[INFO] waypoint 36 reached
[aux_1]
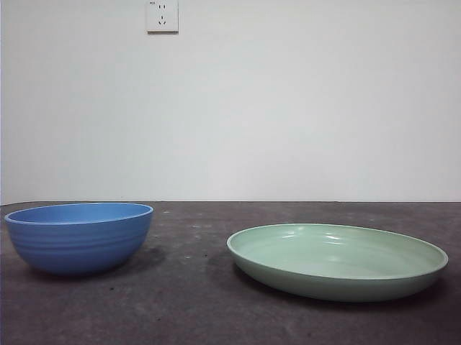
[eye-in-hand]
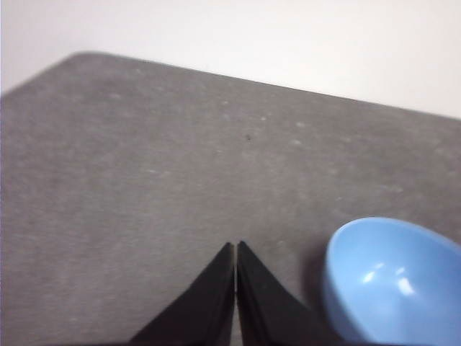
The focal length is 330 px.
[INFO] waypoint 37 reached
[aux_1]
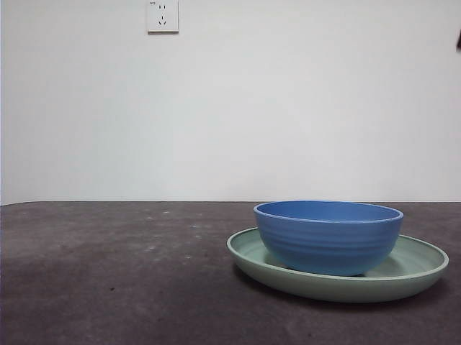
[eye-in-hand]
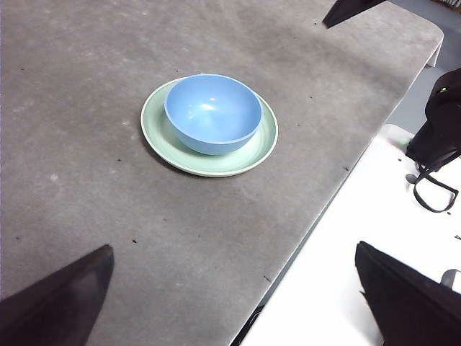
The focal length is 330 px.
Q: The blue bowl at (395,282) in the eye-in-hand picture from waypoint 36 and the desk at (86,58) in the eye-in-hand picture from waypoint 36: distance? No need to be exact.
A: 0.64 m
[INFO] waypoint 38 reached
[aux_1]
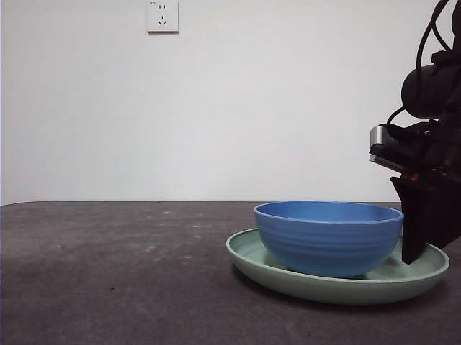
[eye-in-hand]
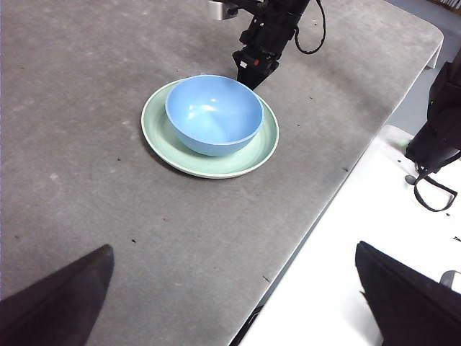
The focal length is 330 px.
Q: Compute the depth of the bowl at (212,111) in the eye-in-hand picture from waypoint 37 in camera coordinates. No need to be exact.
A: 0.51 m
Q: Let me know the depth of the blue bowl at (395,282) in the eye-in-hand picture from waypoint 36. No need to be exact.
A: 0.28 m
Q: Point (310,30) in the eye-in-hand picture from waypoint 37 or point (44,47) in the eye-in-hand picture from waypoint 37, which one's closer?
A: point (44,47) in the eye-in-hand picture from waypoint 37
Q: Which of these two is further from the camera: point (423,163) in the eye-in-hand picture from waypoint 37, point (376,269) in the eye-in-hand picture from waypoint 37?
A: point (423,163) in the eye-in-hand picture from waypoint 37
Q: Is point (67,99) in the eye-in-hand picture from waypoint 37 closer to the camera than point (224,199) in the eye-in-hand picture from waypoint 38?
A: nope
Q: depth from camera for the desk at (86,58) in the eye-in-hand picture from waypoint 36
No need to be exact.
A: 0.64 m
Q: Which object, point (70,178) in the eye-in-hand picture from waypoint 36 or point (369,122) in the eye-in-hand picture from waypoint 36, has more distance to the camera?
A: point (369,122) in the eye-in-hand picture from waypoint 36
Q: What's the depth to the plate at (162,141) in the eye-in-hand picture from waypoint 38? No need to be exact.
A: 0.46 m
